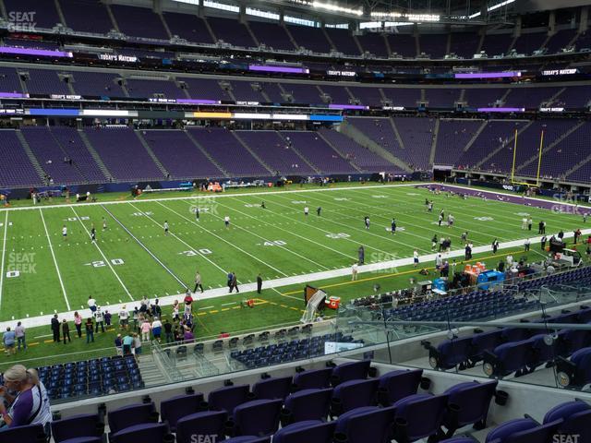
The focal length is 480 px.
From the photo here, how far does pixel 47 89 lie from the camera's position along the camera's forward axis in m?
56.2

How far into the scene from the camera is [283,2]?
68.6 m

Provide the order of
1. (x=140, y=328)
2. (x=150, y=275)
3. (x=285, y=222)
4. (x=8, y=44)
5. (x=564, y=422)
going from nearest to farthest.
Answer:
(x=564, y=422)
(x=140, y=328)
(x=150, y=275)
(x=285, y=222)
(x=8, y=44)

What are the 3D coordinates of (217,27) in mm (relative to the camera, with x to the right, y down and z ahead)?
(-12250, -30516, 74875)

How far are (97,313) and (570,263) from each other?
75.7ft

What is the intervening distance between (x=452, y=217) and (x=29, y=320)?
30581 mm

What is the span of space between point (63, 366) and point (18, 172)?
4039 cm

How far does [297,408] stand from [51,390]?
754cm

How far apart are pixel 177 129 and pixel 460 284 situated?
50870mm

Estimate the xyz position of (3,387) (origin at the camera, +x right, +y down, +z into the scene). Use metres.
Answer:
(-3.38, 1.92, 5.51)

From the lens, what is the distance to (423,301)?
18734 millimetres

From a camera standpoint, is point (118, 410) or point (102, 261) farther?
point (102, 261)

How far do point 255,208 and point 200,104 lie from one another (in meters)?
28.7

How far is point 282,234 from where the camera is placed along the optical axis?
33531mm

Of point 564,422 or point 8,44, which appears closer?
point 564,422

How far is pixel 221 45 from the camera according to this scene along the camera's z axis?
71.1 meters

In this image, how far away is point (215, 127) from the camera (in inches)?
2694

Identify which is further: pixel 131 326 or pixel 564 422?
pixel 131 326

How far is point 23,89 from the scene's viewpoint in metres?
54.5

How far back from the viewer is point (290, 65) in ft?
253

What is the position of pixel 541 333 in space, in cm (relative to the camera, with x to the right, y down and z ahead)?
(367, 168, 712)

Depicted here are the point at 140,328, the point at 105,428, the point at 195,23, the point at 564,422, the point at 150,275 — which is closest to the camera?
the point at 564,422

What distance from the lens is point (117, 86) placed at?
62.0 m
